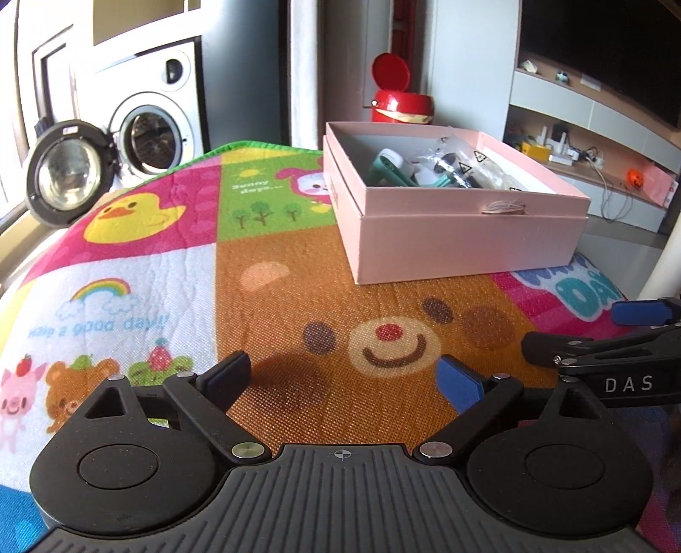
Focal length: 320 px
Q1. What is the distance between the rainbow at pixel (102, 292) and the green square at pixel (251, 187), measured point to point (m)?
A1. Looks like 0.203 m.

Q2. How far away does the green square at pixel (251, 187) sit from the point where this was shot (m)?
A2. It's roughly 0.340 m from the lens.

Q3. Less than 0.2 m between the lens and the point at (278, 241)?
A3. Nope.

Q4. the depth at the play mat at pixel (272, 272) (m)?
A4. Looks like 0.221 m.

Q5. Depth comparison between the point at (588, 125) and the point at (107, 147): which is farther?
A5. It's the point at (588, 125).

